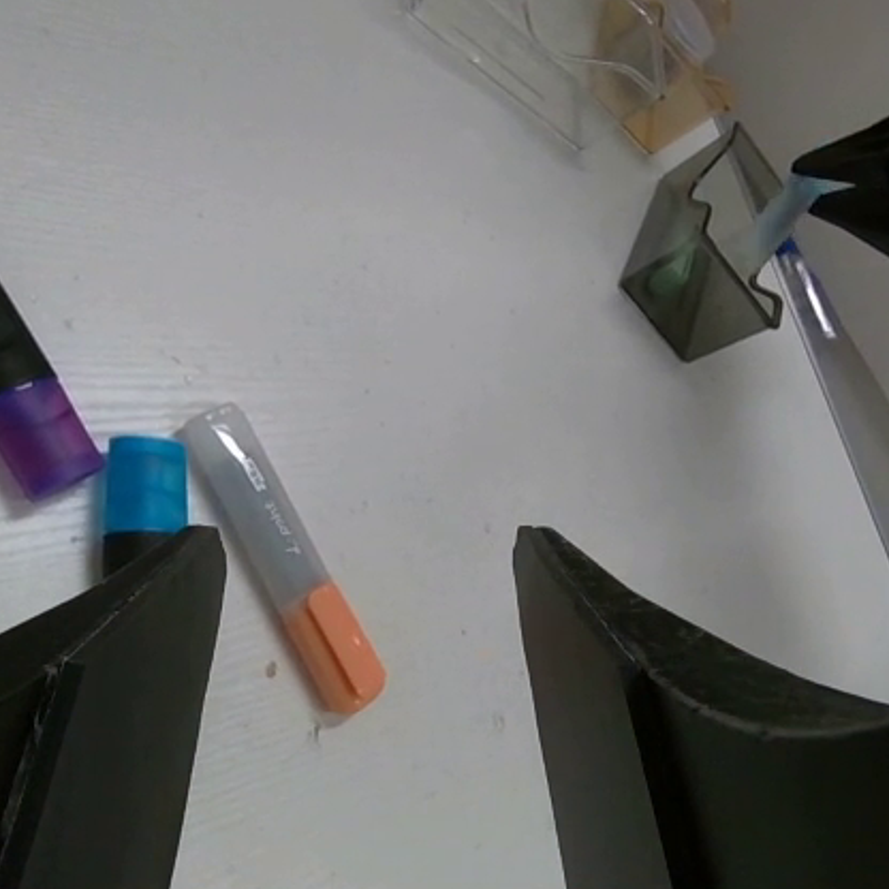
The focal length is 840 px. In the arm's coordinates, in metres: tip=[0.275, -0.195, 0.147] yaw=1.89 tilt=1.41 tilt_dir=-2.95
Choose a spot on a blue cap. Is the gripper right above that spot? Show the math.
Blue cap: at (148, 469)
Spot straight below the gripper: (89, 677)
Offset right in the image ≈ 0.003 m
Offset up in the image ≈ 0.063 m
Image right, in the arm's axes = (cos(yaw), sin(yaw)) = (cos(1.89), sin(1.89)) = (-0.314, 0.949)
Image up, in the arm's axes = (-sin(yaw), cos(yaw)) = (-0.949, -0.314)
Move = offset right × image right + offset up × image up = 0.003 × (-0.314, 0.949) + 0.063 × (-0.949, -0.314) = (-0.061, -0.017) m
Target = tip + move = (0.275, -0.195) + (-0.061, -0.017) = (0.214, -0.212) m
Distance to move = √((-0.061)² + (-0.017)²) = 0.063 m
Lined up (within 0.02 m)? 0.063 ≥ 0.02, so no
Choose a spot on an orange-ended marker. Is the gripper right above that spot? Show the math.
Orange-ended marker: at (323, 629)
Spot straight below the gripper: (89, 677)
Offset right in the image ≈ 0.073 m
Offset up in the image ≈ 0.023 m
Image right, in the arm's axes = (cos(yaw), sin(yaw)) = (cos(1.89), sin(1.89)) = (-0.314, 0.949)
Image up, in the arm's axes = (-sin(yaw), cos(yaw)) = (-0.949, -0.314)
Move = offset right × image right + offset up × image up = 0.073 × (-0.314, 0.949) + 0.023 × (-0.949, -0.314) = (-0.045, 0.062) m
Target = tip + move = (0.275, -0.195) + (-0.045, 0.062) = (0.230, -0.133) m
Distance to move = √((-0.045)² + 0.062²) = 0.077 m
Lined up (within 0.02 m)? 0.077 ≥ 0.02, so no
